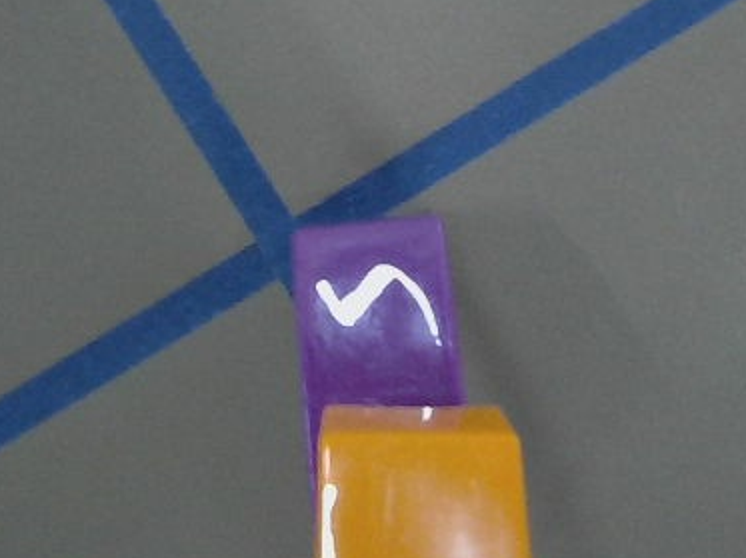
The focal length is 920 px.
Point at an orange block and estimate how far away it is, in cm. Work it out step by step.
Position in the image: (423, 495)
Edges: (318, 527), (526, 527)
Size in pixels = 526 − 318 = 208 px
True size ≈ 3.1 cm
Depth = focal length × true size ÷ size in pixels = 920 × 3.1 ÷ 208 = 13.7 cm
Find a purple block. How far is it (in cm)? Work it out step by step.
Position in the image: (373, 281)
Edges: (302, 351), (456, 335)
Size in pixels = √((456 − 302)² + (351 − 335)²) = 155 px
True size ≈ 3.0 cm
Depth = focal length × true size ÷ size in pixels = 920 × 3.0 ÷ 155 = 17.8 cm
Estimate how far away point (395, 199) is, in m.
0.21
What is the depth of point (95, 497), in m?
0.21
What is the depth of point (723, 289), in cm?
20.2
